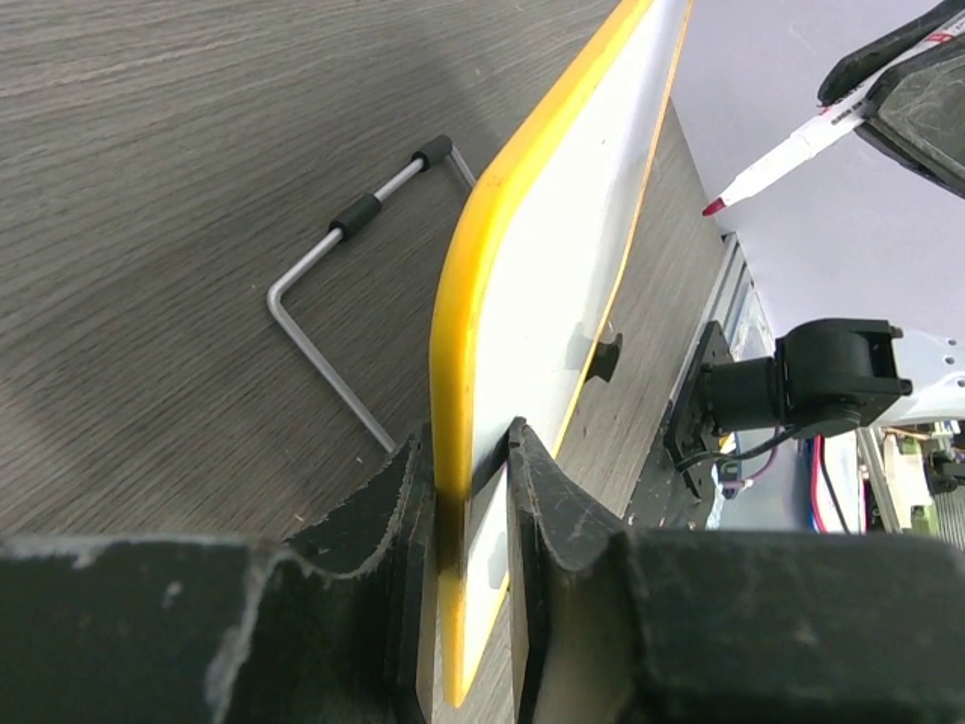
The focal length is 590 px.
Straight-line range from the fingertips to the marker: 0.147 meters.
